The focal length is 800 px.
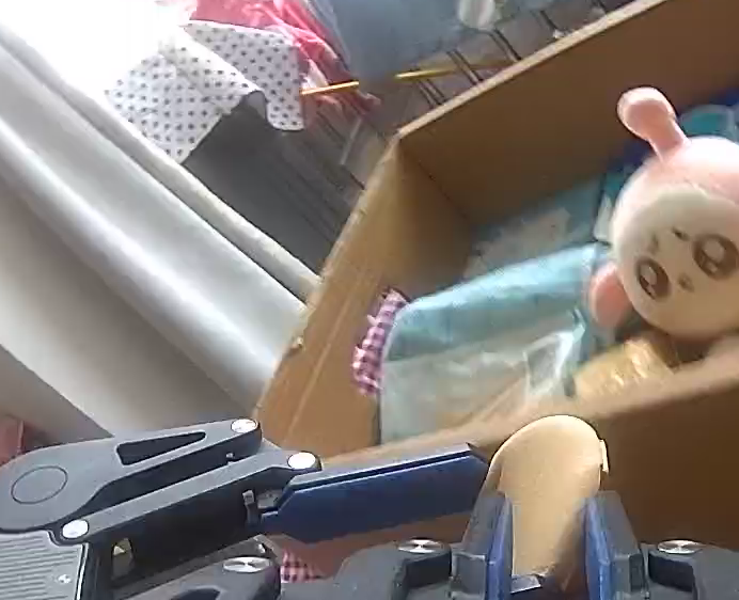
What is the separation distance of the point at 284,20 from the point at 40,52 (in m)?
1.095

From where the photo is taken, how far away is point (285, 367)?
416mm

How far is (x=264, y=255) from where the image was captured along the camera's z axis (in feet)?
4.693

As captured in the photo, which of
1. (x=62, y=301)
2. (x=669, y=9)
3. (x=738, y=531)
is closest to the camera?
(x=738, y=531)

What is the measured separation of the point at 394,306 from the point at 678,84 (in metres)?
0.211

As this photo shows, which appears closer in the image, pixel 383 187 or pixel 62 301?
pixel 383 187

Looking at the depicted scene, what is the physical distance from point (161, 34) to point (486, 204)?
1.251 m

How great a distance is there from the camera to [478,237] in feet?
1.789

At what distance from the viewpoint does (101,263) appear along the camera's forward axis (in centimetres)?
122.6

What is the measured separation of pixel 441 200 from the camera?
0.537m

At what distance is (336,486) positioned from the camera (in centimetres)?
19.9

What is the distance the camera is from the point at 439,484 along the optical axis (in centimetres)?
19.8

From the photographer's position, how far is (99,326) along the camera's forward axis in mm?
1280

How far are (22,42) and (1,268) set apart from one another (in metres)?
0.371

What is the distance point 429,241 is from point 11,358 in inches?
37.15

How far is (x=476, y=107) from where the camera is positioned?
1.577 ft

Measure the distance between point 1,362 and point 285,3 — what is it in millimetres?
1363

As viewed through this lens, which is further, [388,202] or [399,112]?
[399,112]

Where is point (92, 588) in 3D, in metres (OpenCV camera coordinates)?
(-0.070, 0.067, 0.176)

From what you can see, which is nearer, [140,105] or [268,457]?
[268,457]

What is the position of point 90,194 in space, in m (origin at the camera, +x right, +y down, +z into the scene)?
(-0.462, -0.169, 1.245)

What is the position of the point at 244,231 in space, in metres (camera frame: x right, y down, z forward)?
(-0.227, -0.122, 1.419)

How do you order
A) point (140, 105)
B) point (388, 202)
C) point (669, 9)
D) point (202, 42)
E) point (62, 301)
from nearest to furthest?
point (669, 9) < point (388, 202) < point (62, 301) < point (140, 105) < point (202, 42)
